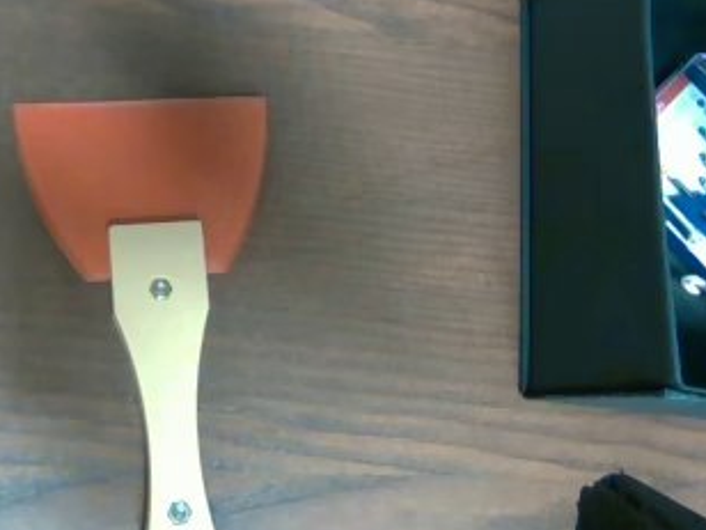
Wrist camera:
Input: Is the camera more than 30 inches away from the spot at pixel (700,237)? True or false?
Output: false
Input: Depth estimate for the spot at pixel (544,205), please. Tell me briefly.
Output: Roughly 12.2 inches from the viewpoint.
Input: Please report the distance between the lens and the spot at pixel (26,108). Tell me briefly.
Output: Estimated at 10.3 inches.
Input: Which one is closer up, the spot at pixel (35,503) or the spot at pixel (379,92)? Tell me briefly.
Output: The spot at pixel (35,503) is the nearer one.
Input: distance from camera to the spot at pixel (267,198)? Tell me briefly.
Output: Looks like 11.5 inches.
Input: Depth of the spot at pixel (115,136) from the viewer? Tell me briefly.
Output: About 10.6 inches from the camera.
